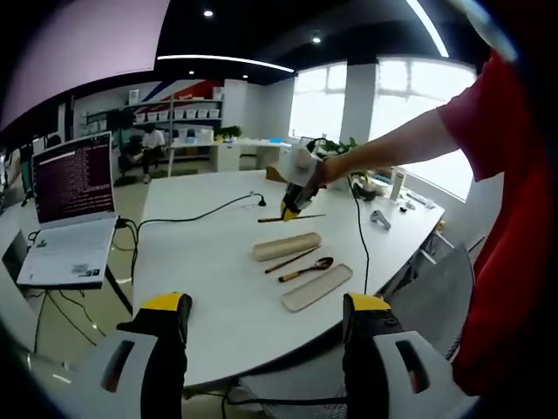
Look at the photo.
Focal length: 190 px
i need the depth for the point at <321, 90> Roughly 3.43m
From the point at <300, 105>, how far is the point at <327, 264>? Roughly 4.58m
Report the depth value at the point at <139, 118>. Roughly 3.21m
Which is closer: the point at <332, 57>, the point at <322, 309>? The point at <322, 309>
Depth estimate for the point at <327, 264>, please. Roughly 0.51m
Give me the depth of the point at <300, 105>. Roughly 4.08m
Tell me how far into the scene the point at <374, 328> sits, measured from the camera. Roughly 0.07m
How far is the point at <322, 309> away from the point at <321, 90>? Roughly 4.36m
